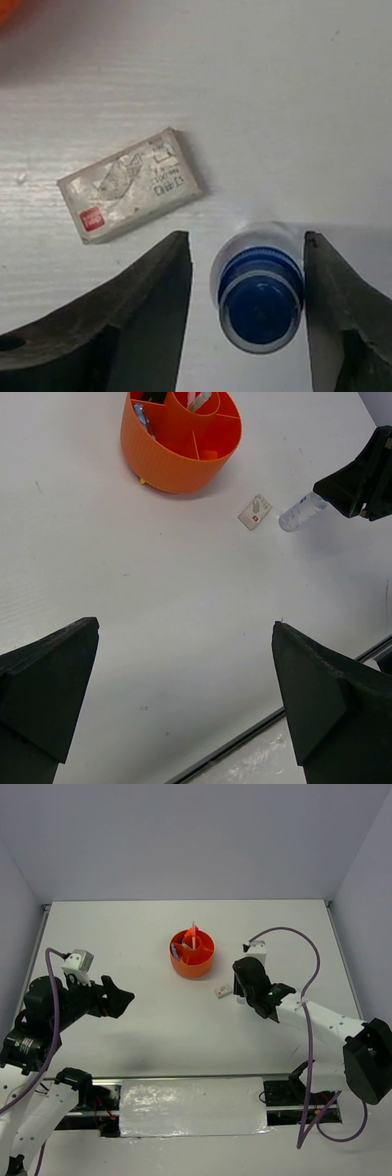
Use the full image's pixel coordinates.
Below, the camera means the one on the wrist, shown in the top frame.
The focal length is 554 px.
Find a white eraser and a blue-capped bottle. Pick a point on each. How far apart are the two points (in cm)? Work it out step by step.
White eraser: at (131, 184), depth ≈ 22.7 cm
Blue-capped bottle: at (258, 295), depth ≈ 11.8 cm
Gap in the image plane ≈ 5.8 cm
Depth gap = 22.7 - 11.8 = 10.9 cm
Distance = √(gap in the image plane² + depth gap²) = √(5.8² + 10.9²) = 12.3 cm
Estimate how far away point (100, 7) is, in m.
0.249
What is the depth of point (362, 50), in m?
0.246
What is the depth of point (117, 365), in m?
0.080
